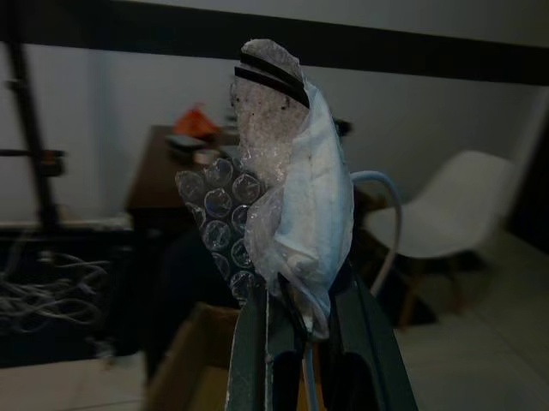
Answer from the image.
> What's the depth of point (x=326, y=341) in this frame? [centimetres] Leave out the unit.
7.2
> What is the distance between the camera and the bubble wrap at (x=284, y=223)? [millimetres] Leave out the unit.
75
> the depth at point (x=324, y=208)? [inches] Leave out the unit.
2.9
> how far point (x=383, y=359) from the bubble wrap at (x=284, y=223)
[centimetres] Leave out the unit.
3.3
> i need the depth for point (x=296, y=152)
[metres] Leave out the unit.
0.083
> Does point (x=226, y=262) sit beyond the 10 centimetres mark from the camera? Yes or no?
Yes
